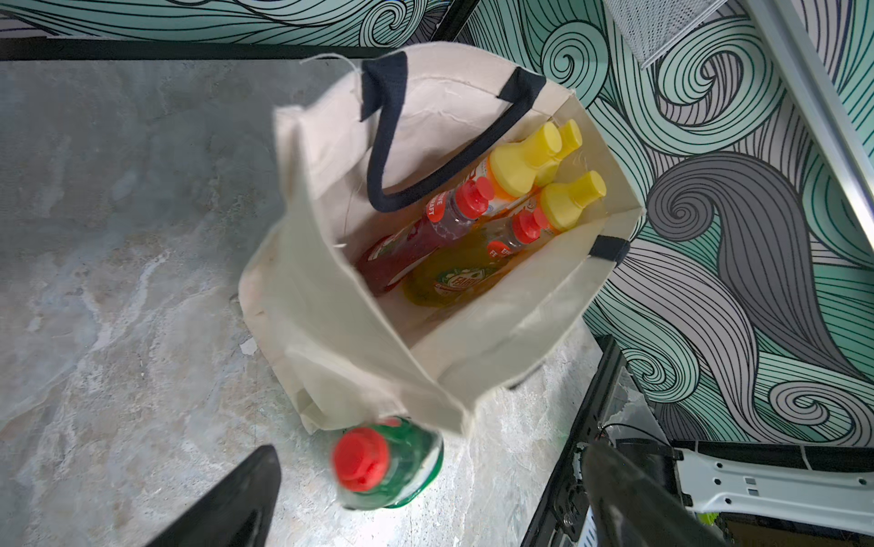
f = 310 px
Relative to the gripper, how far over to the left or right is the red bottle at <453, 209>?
0.020 m to the right
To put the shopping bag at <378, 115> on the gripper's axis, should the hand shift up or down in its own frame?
Up
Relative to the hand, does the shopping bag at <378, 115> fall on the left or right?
Left
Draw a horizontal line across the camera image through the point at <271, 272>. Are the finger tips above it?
No
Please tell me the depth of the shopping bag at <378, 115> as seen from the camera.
0.186 m
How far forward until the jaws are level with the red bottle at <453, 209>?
0.208 m
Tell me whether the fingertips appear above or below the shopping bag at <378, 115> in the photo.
Below
